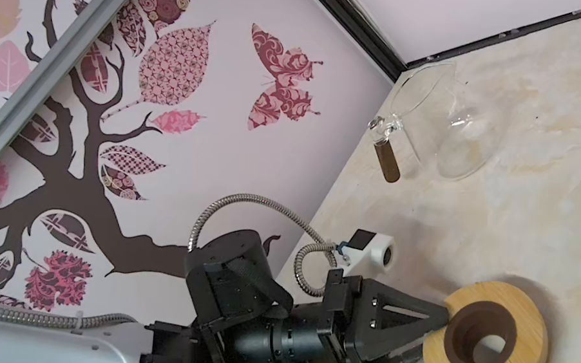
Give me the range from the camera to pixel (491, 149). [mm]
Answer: Approx. 485mm
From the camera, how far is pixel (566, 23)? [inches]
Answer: Approx. 19.8in
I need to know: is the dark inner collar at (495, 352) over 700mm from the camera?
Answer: No
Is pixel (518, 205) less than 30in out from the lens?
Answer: Yes
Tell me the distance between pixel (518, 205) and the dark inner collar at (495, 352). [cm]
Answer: Approx. 14.6cm
